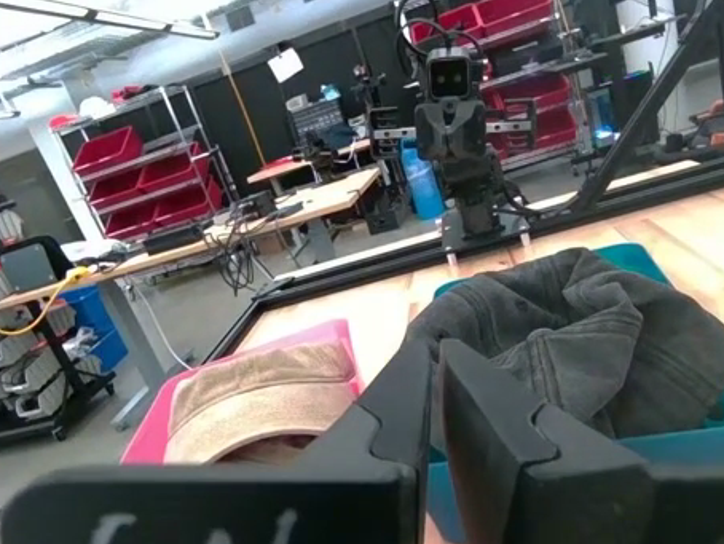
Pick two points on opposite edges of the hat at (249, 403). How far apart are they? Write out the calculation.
True span ≈ 14.9 cm
Edges: (170, 424), (353, 376)
Span in the image = √((353 − 170)² + (424 − 376)²) = 189 px
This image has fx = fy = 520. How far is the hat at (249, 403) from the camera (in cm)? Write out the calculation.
Distance = focal length × true span / span in the image = 520 × 14.9 / 189 = 41.0 cm
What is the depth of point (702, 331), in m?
0.267
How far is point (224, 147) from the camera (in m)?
4.439
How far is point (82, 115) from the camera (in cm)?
439.1
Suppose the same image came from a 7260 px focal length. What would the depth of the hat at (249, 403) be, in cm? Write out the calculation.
Distance = focal length × true span / span in the image = 7260 × 14.9 / 189 = 572.3 cm
